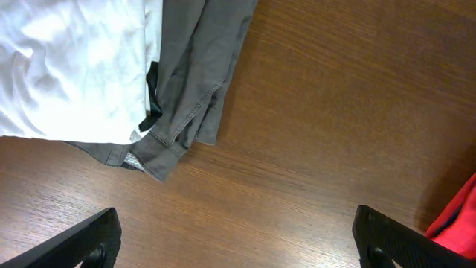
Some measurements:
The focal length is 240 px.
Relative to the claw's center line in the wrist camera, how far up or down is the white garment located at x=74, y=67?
That's 3.4 centimetres up, gripper frame.

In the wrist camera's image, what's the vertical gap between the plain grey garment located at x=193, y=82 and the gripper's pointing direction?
Offset is 1.1 centimetres up.

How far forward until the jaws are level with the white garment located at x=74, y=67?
Something like 13.8 centimetres.

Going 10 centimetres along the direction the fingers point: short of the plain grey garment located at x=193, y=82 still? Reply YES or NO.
YES

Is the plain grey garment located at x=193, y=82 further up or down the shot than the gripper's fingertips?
In the shot, the plain grey garment located at x=193, y=82 appears further up.

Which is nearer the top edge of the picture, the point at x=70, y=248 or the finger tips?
The finger tips are nearer the top of the picture than the point at x=70, y=248.

